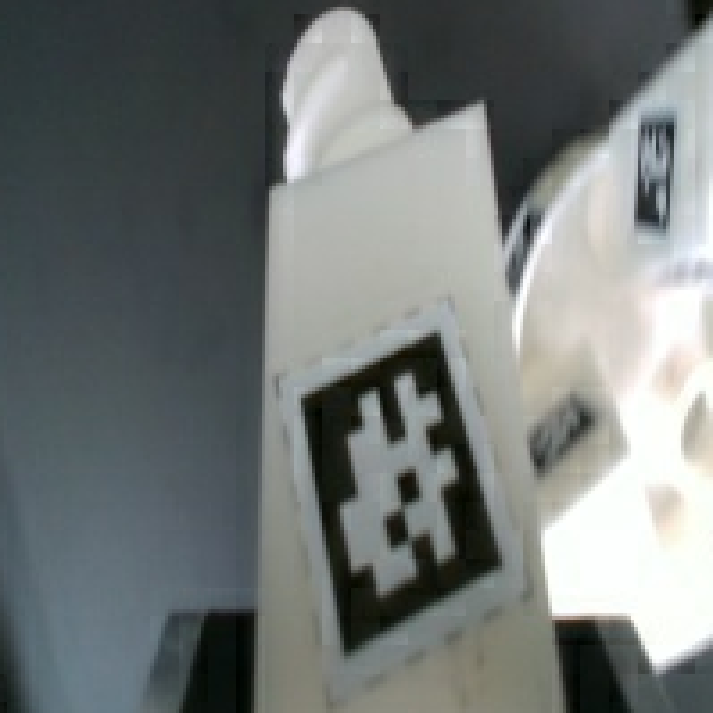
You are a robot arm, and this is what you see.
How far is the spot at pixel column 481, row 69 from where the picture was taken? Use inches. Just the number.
9

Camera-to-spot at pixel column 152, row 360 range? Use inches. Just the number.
9

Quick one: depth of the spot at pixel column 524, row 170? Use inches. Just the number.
9

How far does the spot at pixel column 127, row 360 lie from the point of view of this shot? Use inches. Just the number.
9

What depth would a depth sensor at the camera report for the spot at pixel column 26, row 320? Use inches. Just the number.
9

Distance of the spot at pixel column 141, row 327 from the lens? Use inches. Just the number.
9

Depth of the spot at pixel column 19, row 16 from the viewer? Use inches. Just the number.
9

